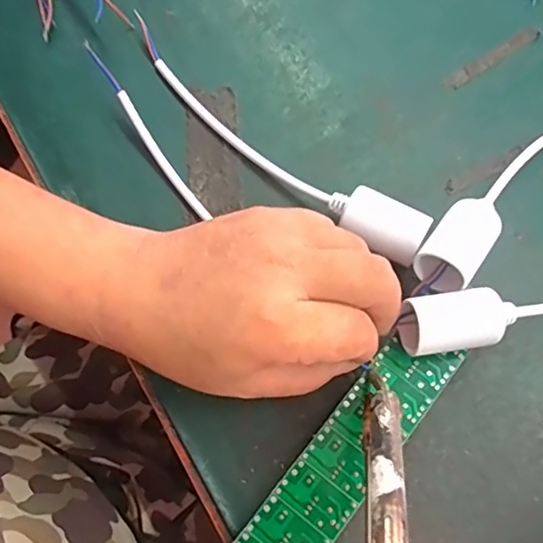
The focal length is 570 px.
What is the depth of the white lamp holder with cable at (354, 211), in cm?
30.7
